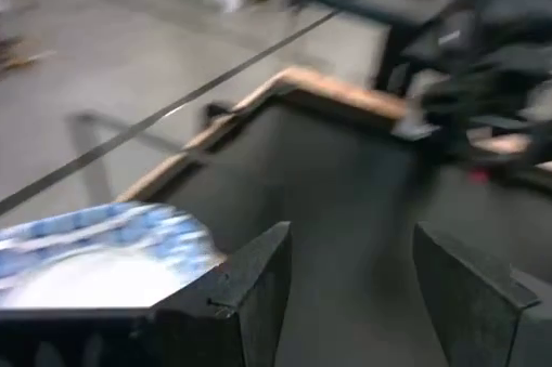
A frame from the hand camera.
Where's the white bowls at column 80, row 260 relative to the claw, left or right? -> left
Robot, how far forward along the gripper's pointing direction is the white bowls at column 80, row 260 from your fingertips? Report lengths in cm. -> 17.1 centimeters
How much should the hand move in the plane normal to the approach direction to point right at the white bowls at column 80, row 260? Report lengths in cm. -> left: 22.8 centimeters; down: 12.4 centimeters
